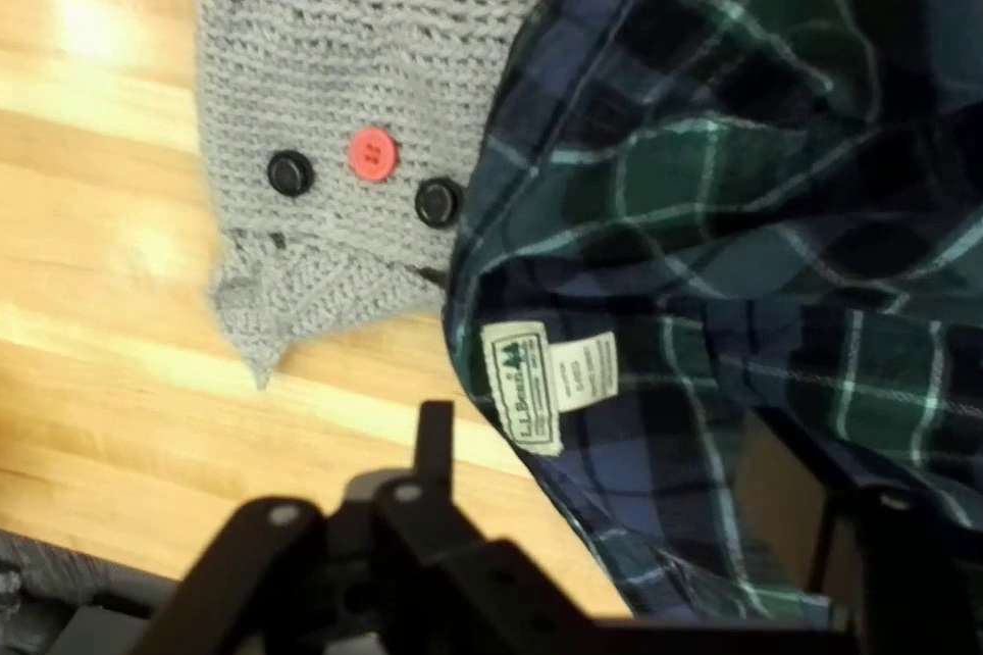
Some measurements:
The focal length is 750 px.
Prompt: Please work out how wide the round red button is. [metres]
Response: 0.019

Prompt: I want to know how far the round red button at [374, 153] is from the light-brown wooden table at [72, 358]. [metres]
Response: 0.223

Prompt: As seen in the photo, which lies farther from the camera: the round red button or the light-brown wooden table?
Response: light-brown wooden table

